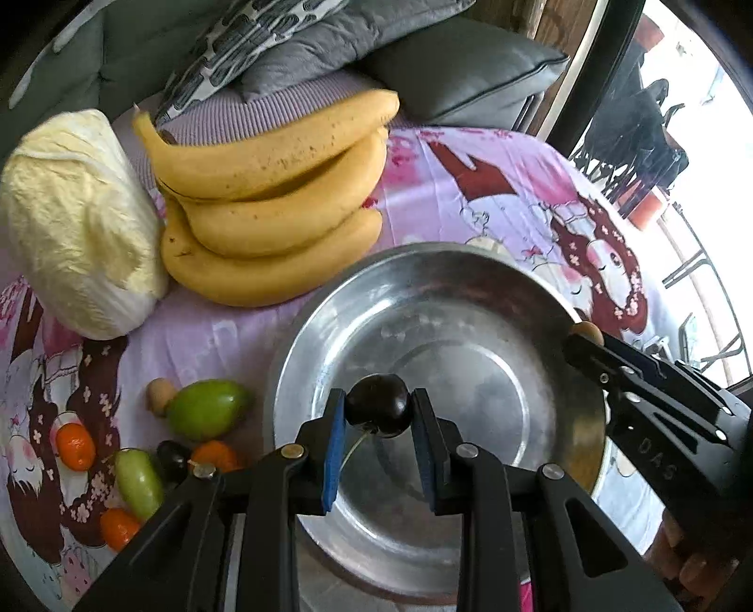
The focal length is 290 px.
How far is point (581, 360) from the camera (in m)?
0.13
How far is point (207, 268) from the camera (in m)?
0.16
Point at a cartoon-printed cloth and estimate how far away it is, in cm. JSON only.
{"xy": [495, 189], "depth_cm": 28.4}
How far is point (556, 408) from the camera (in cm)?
18.7
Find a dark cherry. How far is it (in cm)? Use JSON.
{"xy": [377, 404], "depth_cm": 11.2}
